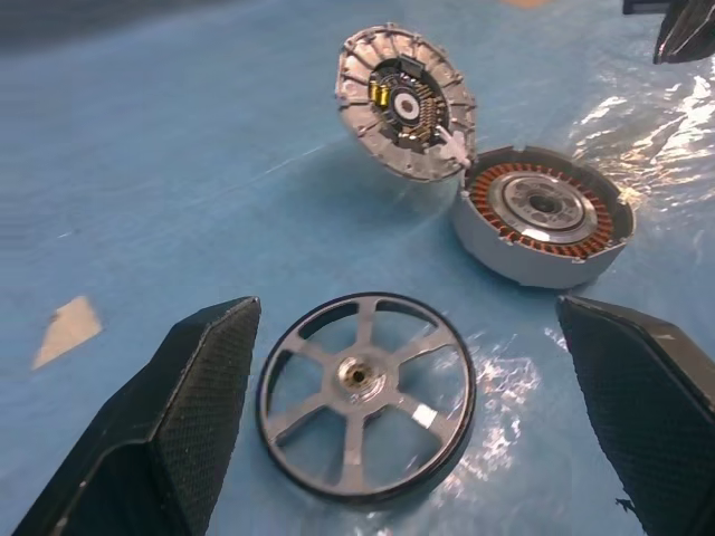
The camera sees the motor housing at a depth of 21.8 cm.
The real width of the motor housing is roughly 8.7 cm.
